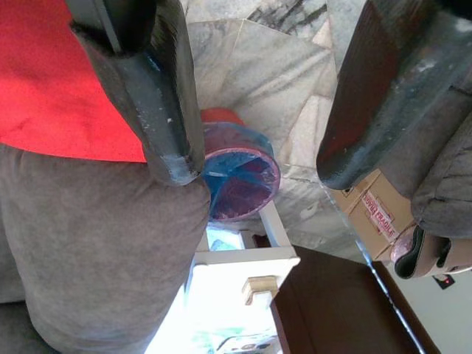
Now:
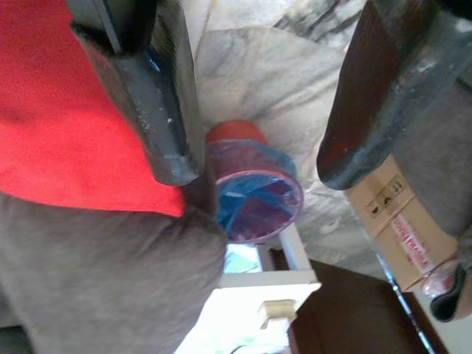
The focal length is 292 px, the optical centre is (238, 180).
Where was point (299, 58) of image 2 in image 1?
[272, 48]
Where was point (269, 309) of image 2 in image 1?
[253, 284]
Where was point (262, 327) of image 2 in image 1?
[247, 303]
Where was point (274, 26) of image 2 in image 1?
[248, 18]
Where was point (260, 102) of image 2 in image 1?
[238, 90]
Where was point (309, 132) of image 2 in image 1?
[284, 118]
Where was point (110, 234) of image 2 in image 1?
[110, 180]
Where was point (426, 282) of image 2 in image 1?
[393, 249]
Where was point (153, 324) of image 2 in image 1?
[148, 268]
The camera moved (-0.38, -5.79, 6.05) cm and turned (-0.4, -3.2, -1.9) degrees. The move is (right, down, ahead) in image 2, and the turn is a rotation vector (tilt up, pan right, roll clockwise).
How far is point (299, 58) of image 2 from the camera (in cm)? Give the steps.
In image 1: (272, 48)
Lens distortion: small
With the camera's turn undone = (272, 48) rotated by (0.4, 3.2, 1.9) degrees = (293, 46)
Disparity in y = 46 - 58 = -12 px
Pixels from centre = 46 - 180 = -134 px
Depth = (focal length * move down - pixels from centre * move ahead) / disparity = (292 * (-5.79) - (-134) * 6.05) / (-12) = (-1690.68 - (-810.7)) / (-12) = -879.98 / (-12) = 73.3 cm
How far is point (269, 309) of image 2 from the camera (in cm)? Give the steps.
In image 1: (253, 284)
Lens distortion: small
With the camera's turn undone = (253, 284) rotated by (0.4, 3.2, 1.9) degrees = (266, 283)
Disparity in y = 283 - 309 = -26 px
Pixels from centre = 283 - 180 = 103 px
Depth = (focal length * move down - pixels from centre * move ahead) / disparity = (292 * (-5.79) - 103 * 6.05) / (-26) = (-1690.68 - 623.15) / (-26) = -2313.83 / (-26) = 89.0 cm
